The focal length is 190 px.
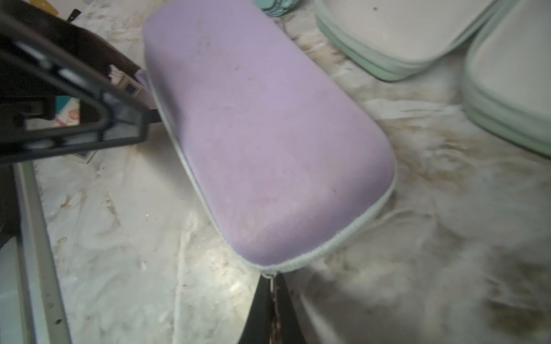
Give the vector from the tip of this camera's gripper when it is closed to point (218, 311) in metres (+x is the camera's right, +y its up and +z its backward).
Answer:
(-0.029, -0.020, -0.009)

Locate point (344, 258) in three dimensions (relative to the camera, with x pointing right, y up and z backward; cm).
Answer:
(3.6, -4.0, -9.6)

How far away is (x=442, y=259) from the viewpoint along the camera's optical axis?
8.5 centimetres

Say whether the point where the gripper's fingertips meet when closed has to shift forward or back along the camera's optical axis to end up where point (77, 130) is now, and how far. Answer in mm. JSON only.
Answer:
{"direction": "back", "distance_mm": 23}

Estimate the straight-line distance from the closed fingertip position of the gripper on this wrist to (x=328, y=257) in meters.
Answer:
0.03

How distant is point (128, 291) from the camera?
0.12 metres

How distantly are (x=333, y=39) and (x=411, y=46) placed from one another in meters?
0.05

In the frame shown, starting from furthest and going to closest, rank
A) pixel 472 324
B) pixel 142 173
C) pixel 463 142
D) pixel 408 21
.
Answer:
pixel 142 173 → pixel 408 21 → pixel 463 142 → pixel 472 324

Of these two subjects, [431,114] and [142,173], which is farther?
[142,173]

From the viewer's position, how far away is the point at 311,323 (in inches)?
3.55

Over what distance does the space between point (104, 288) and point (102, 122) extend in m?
0.12

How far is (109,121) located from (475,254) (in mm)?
160

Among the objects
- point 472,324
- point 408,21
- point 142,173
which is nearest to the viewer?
point 472,324

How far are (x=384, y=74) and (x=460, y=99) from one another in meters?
0.04

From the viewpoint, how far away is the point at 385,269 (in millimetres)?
90

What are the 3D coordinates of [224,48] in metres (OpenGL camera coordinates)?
(-0.030, 0.073, -0.122)

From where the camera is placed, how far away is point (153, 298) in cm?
11.8

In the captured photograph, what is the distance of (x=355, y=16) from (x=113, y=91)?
0.452 ft

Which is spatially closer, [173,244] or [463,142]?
[463,142]

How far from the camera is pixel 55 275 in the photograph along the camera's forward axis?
0.496 ft

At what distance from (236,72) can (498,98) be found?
129 millimetres

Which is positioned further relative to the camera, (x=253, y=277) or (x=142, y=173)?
(x=142, y=173)

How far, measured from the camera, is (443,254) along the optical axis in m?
0.09

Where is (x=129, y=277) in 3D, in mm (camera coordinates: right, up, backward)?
(-95, -66, -129)

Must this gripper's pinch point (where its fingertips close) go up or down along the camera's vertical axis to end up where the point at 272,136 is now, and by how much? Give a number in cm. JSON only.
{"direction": "up", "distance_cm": 6.5}

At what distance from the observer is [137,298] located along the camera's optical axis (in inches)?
4.77

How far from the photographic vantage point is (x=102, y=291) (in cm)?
13.1
